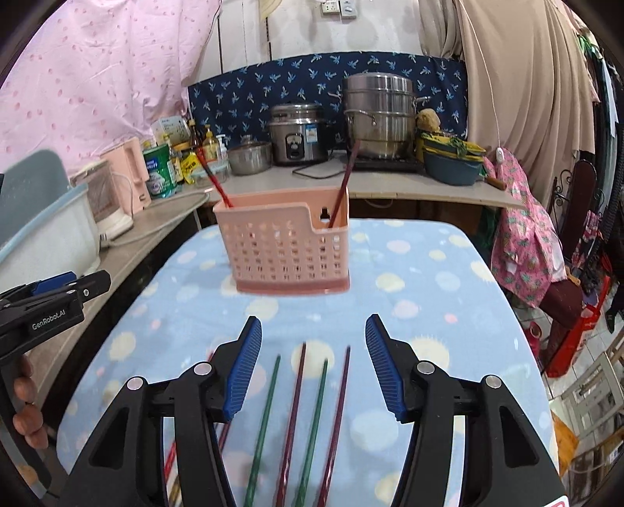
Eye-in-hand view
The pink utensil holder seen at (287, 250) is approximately 180 mm in width.
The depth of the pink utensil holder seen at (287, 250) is 330 mm.
